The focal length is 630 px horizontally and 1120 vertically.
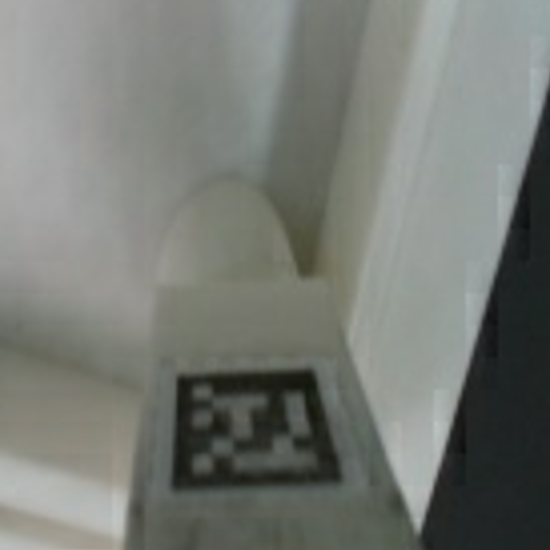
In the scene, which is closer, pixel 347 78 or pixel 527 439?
pixel 347 78

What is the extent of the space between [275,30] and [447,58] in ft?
0.12

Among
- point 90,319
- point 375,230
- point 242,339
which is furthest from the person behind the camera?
point 90,319

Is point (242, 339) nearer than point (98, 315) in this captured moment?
Yes

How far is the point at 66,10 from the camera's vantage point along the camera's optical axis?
13.1 centimetres

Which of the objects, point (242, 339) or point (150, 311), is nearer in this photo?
point (242, 339)

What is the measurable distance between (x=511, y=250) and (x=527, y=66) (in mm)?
48

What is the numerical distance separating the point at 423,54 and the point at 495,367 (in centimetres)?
7.2

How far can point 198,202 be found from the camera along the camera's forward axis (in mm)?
144

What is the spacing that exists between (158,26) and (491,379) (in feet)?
0.34

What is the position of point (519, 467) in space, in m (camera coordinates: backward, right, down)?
(-0.184, 0.068, 0.030)

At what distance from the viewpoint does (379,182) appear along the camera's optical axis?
0.410 feet

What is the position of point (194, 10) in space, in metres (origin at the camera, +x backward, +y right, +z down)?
(-0.136, -0.017, -0.032)

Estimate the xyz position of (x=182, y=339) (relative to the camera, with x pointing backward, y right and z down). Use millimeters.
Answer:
(-94, -14, 5)

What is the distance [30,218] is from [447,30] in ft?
0.30

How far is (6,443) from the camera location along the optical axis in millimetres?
128

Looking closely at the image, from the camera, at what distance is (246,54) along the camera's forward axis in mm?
140

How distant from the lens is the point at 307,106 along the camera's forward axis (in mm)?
146

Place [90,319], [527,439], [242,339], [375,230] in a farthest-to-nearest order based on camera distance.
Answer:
[527,439] > [90,319] > [375,230] > [242,339]

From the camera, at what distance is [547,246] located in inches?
6.62

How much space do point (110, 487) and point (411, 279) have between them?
2.63 inches

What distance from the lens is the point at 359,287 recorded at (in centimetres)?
12.9

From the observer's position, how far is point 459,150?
126mm
